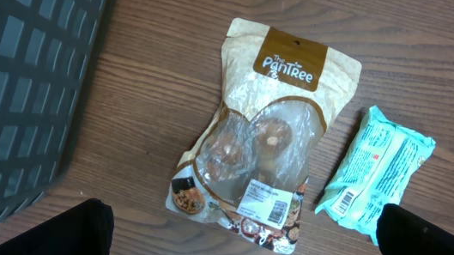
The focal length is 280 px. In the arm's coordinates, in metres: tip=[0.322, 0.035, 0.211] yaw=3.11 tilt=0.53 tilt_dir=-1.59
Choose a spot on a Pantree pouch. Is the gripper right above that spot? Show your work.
Pantree pouch: pixel (238, 186)
Going straight down, the gripper lands at: (241, 165)
Offset right in the picture: about -0.003 m
Offset up in the picture: about -0.022 m
Picture right, in the arm's axes = (cos(yaw), sin(yaw)) = (cos(3.11), sin(3.11)) = (-1.000, 0.032)
Picture up, in the arm's axes = (-sin(yaw), cos(yaw)) = (-0.032, -1.000)
Move = offset right * picture right + offset up * picture up = -0.003 * (-1.000, 0.032) + (-0.022) * (-0.032, -1.000) = (0.004, 0.022) m
New position = tip + move = (0.322, 0.035) + (0.004, 0.022) = (0.326, 0.057) m
Distance to move = sqrt(0.004^2 + 0.022^2) = 0.022 m
Lined up (within 0.02 m)? 0.022 >= 0.02, so no
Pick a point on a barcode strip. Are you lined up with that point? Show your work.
Barcode strip: pixel (280, 206)
Going straight down, the gripper lands at: (241, 165)
Offset right in the picture: about 0.038 m
Offset up in the picture: about -0.041 m
Picture right, in the arm's axes = (cos(yaw), sin(yaw)) = (cos(3.11), sin(3.11)) = (-1.000, 0.032)
Picture up, in the arm's axes = (-sin(yaw), cos(yaw)) = (-0.032, -1.000)
Move = offset right * picture right + offset up * picture up = 0.038 * (-1.000, 0.032) + (-0.041) * (-0.032, -1.000) = (-0.037, 0.042) m
New position = tip + move = (0.322, 0.035) + (-0.037, 0.042) = (0.285, 0.077) m
Distance to move = sqrt((-0.037)^2 + 0.042^2) = 0.056 m
Lined up (within 0.02 m)? 0.056 >= 0.02, so no
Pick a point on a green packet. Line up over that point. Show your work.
Green packet: pixel (390, 149)
Going straight down, the gripper lands at: (241, 165)
Offset right in the picture: about 0.152 m
Offset up in the picture: about 0.016 m
Picture right, in the arm's axes = (cos(yaw), sin(yaw)) = (cos(3.11), sin(3.11)) = (-1.000, 0.032)
Picture up, in the arm's axes = (-sin(yaw), cos(yaw)) = (-0.032, -1.000)
Move = offset right * picture right + offset up * picture up = 0.152 * (-1.000, 0.032) + 0.016 * (-0.032, -1.000) = (-0.153, -0.011) m
New position = tip + move = (0.322, 0.035) + (-0.153, -0.011) = (0.169, 0.024) m
Distance to move = sqrt((-0.153)^2 + (-0.011)^2) = 0.153 m
Lined up before moving (within 0.02 m)? 0.153 >= 0.02, so no
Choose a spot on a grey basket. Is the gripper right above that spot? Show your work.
Grey basket: pixel (39, 5)
Going straight down, the gripper lands at: (241, 165)
Offset right in the picture: about -0.143 m
Offset up in the picture: about 0.117 m
Picture right, in the arm's axes = (cos(yaw), sin(yaw)) = (cos(3.11), sin(3.11)) = (-1.000, 0.032)
Picture up, in the arm's axes = (-sin(yaw), cos(yaw)) = (-0.032, -1.000)
Move = offset right * picture right + offset up * picture up = -0.143 * (-1.000, 0.032) + 0.117 * (-0.032, -1.000) = (0.139, -0.122) m
New position = tip + move = (0.322, 0.035) + (0.139, -0.122) = (0.461, -0.087) m
Distance to move = sqrt(0.139^2 + (-0.122)^2) = 0.185 m
Lined up (within 0.02 m)? 0.185 >= 0.02, so no
